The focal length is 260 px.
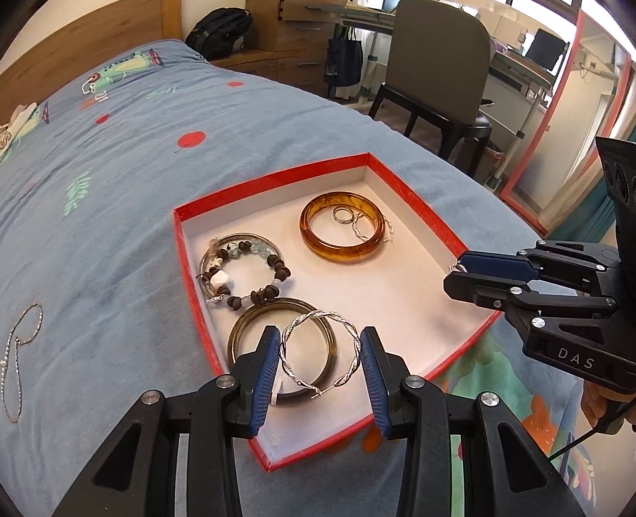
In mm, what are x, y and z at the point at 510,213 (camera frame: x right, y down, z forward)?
(294, -72, 308)

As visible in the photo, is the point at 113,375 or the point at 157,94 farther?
the point at 157,94

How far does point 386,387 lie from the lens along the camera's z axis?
0.243 ft

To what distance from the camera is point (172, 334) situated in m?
0.161

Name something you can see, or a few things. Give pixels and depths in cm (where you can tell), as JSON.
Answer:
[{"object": "twisted silver hoop", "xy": [321, 346]}, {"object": "blue bedspread", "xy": [107, 217], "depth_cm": 21.9}, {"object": "dark bangle", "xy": [248, 337]}, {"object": "red box", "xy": [182, 250], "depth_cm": 17.2}]

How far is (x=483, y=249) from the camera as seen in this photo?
24.1 cm

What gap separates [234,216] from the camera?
0.742 ft

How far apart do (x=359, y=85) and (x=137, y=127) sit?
5.320 ft

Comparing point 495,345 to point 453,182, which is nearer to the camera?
point 495,345

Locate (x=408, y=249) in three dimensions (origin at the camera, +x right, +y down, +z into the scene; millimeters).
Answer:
(84, -9, 229)

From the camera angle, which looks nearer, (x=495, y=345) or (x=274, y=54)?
(x=495, y=345)

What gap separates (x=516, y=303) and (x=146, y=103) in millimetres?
720

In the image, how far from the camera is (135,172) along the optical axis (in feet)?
0.884

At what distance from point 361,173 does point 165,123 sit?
36.6 cm

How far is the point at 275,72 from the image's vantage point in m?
1.259

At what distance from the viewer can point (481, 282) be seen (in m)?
0.126

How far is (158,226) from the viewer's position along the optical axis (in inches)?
8.57

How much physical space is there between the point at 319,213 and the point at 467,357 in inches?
7.35
